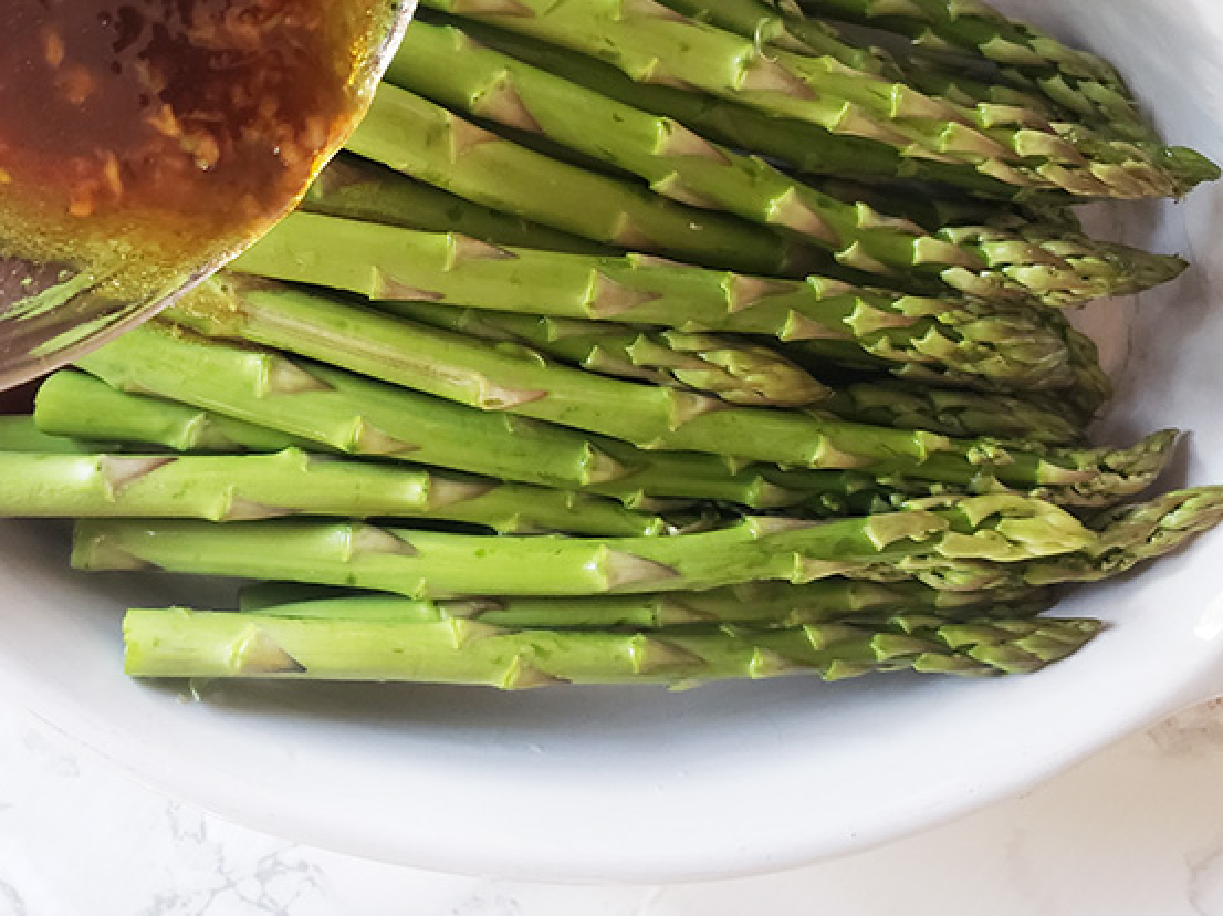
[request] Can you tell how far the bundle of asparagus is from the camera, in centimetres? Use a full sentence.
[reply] The range from the camera to the bundle of asparagus is 34 centimetres.
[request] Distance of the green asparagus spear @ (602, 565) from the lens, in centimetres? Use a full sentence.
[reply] By my estimate, the green asparagus spear @ (602, 565) is 34 centimetres from the camera.
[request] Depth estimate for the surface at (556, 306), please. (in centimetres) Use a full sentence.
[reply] The distance between the lens and the surface at (556, 306) is 34 centimetres.
